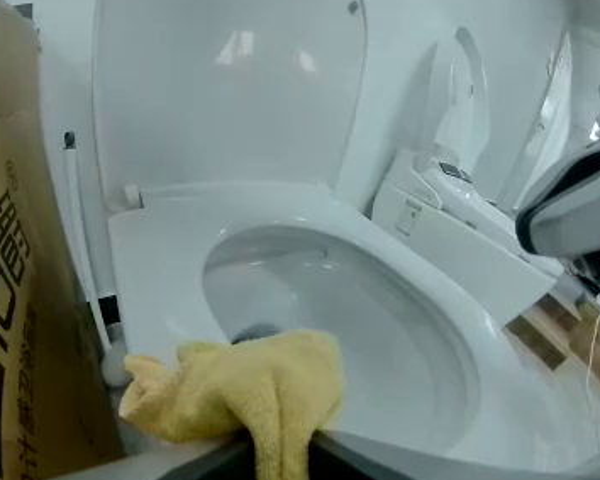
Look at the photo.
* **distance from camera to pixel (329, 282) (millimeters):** 409
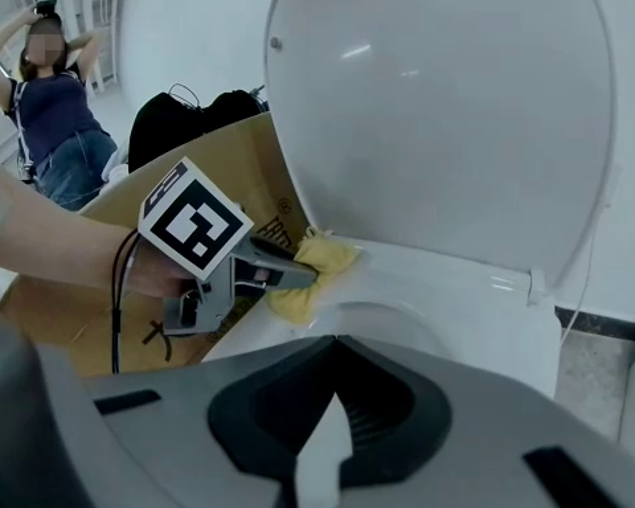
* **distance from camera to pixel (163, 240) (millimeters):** 121
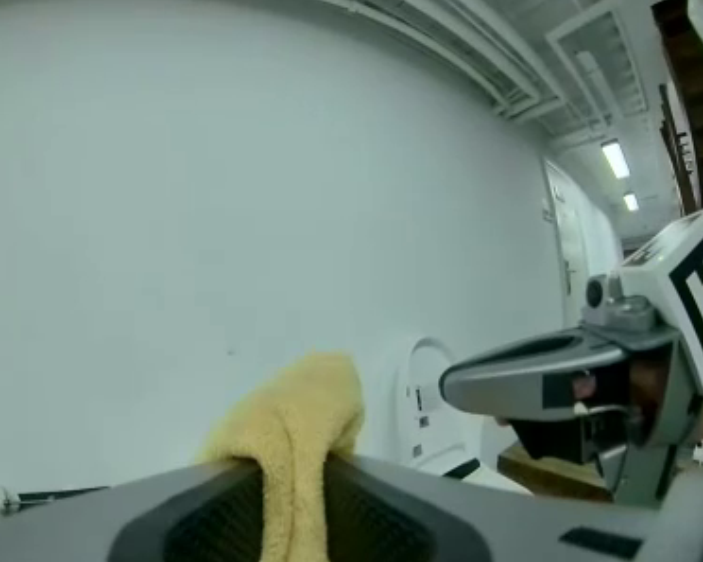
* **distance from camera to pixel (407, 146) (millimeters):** 1250
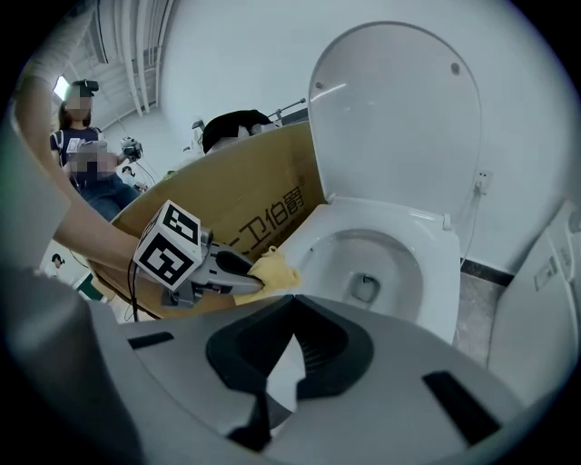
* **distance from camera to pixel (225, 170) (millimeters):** 272
